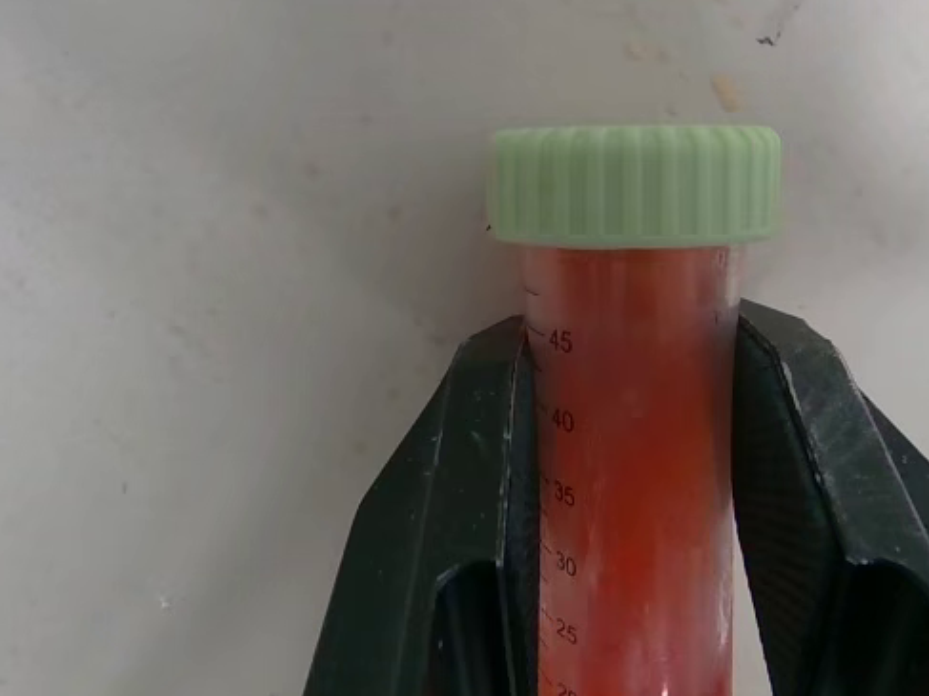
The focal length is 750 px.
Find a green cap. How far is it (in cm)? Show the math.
Pixel: (584, 187)
Opposite edges: (489, 187), (779, 187)
Size in the image = 779 - 489 = 290 px
Actual size ~ 3.2 cm
Distance from the camera = focal length * actual size / size in the image = 750 * 3.2 / 290 = 8.3 cm
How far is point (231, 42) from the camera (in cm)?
8.9
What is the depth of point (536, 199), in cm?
7.9
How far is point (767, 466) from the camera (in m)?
0.076
